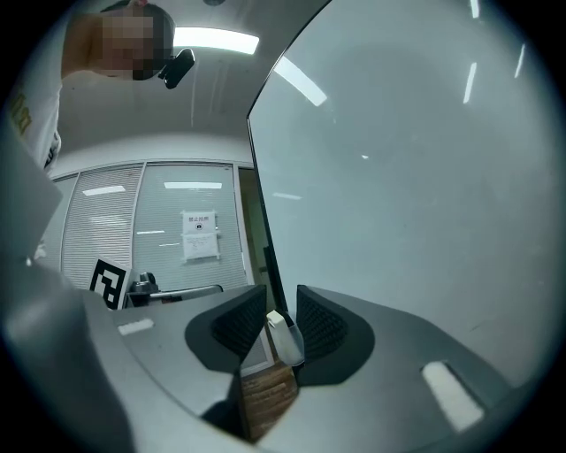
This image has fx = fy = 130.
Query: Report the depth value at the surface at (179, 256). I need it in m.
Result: The camera is 1.013 m from the surface at (179, 256).
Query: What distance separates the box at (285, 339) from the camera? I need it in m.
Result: The depth is 0.210 m.
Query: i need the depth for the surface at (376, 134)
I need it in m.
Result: Around 0.129 m.
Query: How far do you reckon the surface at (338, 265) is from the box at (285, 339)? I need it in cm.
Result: roughly 17.7 cm
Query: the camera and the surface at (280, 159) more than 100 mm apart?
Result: Yes
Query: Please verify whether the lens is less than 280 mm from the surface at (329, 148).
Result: Yes
